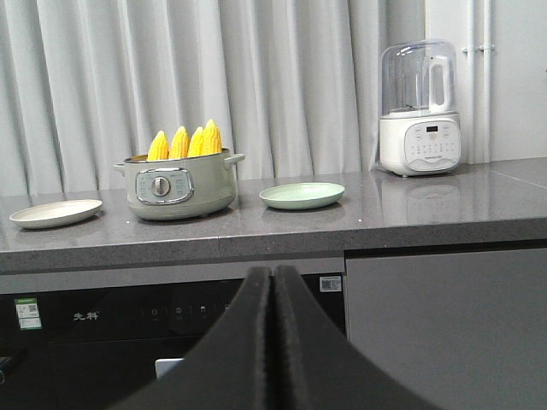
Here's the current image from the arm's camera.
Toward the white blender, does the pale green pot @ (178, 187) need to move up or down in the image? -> up
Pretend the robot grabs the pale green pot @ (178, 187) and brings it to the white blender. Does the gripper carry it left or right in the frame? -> right
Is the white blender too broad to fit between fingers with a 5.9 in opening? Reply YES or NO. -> YES
